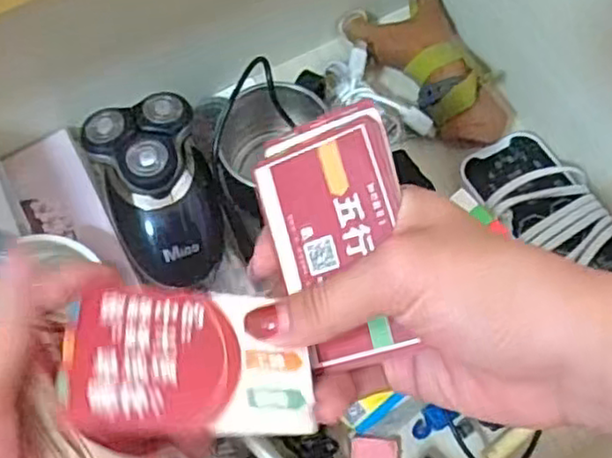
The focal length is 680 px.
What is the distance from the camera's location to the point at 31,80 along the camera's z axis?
0.394 meters

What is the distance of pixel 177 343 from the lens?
0.740ft

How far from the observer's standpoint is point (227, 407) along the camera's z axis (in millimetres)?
217

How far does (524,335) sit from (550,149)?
244 millimetres

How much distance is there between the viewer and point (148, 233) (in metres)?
0.363

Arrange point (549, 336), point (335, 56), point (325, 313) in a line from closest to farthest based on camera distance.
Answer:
point (549, 336) → point (325, 313) → point (335, 56)

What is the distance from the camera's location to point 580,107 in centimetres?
37.7

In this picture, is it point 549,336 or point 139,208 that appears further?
point 139,208

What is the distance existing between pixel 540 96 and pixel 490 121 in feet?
0.123

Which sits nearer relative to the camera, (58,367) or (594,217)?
(58,367)

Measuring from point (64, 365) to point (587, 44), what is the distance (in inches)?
11.52

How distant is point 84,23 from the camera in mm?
405

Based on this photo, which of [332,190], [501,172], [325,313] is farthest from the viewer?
[501,172]

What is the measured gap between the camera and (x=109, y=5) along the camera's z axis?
41.0 cm

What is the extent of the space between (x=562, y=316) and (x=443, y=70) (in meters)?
0.239

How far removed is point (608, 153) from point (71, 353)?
0.298 metres

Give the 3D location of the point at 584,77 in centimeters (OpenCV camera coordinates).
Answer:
(14.8, -8.1, 36.4)

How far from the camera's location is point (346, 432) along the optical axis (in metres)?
0.369

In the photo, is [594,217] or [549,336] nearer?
[549,336]

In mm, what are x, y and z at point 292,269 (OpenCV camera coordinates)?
(-5, 15, 252)

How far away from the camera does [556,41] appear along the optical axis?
370 millimetres

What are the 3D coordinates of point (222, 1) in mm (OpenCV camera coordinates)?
(-53, -145, 436)

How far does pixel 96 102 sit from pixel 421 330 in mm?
287
